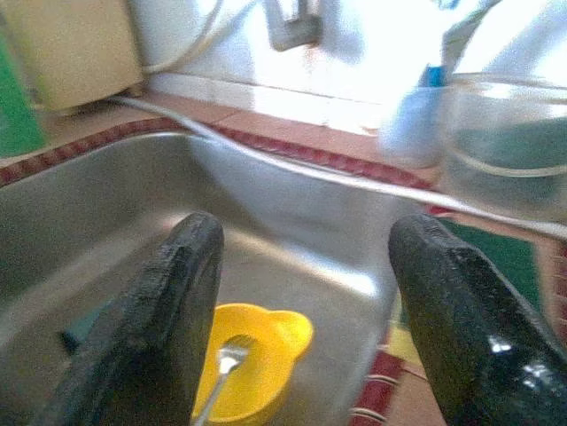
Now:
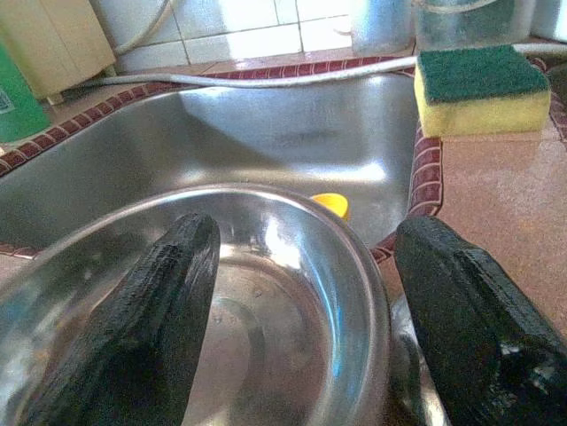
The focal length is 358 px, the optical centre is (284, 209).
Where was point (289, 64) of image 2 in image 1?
[305, 143]
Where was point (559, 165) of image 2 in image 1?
out of view
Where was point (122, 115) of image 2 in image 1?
[124, 146]
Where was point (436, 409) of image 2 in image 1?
out of view
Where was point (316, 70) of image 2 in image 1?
[330, 161]
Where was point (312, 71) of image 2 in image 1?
[325, 160]
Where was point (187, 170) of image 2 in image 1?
[177, 213]
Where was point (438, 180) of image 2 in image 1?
out of view
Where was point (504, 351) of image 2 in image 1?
on the gripper
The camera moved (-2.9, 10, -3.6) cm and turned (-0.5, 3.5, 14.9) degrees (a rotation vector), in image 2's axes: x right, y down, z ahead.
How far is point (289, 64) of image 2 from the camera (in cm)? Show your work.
In image 1: (305, 143)
Lens distortion: small
With the camera's turn undone = (305, 143) rotated by (0.5, -3.5, -14.9) degrees = (265, 139)
Disparity in y = 139 - 64 = 75 px
Pixels from centre = 139 - 209 = -70 px
Depth = (focal length * move down - pixels from centre * move ahead) / disparity = (358 * 10 - (-70) * (-3.6)) / 75 = (3580 - 252) / 75 = 3328 / 75 = 44.4 cm
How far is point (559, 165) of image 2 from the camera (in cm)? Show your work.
In image 1: out of view, so can't triangulate
Estimated depth: about 18.1 cm
